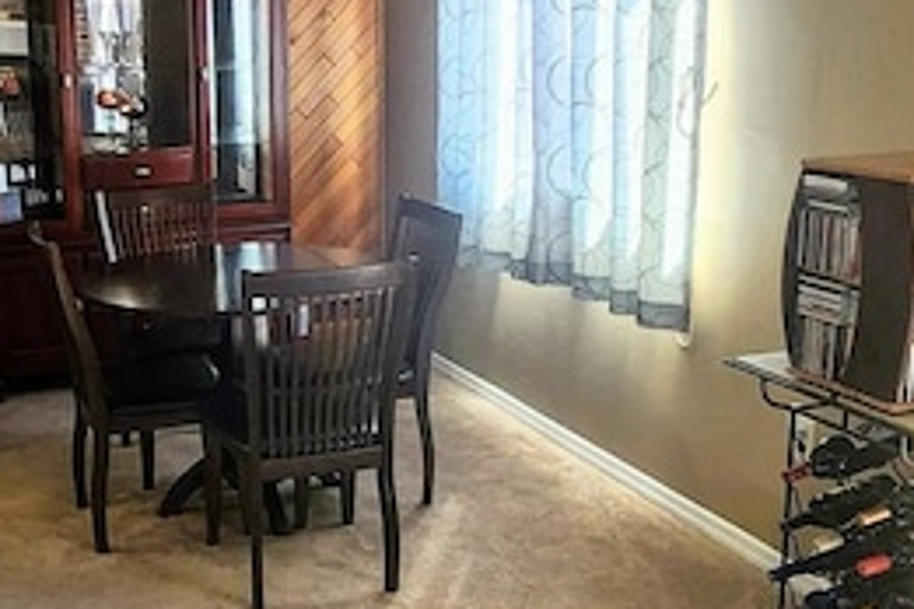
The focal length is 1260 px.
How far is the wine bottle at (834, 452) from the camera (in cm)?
280.1
